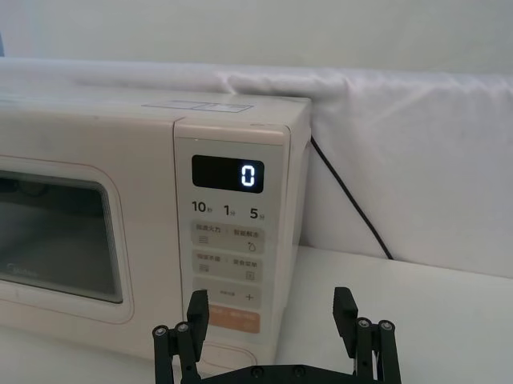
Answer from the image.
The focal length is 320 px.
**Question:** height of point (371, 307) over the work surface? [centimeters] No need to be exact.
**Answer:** It's 0 cm up.

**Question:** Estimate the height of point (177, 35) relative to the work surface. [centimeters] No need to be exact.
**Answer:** Its height is 35 cm.

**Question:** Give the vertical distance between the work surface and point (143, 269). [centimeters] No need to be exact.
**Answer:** Its height is 13 cm.

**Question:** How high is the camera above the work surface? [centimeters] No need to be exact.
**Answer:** The camera is at 29 cm.

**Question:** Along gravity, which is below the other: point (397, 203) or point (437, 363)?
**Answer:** It's point (437, 363).

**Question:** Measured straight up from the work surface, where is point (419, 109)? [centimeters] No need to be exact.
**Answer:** Its height is 25 cm.

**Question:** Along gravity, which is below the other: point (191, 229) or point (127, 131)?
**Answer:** Point (191, 229) is lower.

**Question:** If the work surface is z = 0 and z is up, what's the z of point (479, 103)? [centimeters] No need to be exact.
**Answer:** It's 26 cm up.

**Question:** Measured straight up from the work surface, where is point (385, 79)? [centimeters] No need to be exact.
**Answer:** Its height is 29 cm.

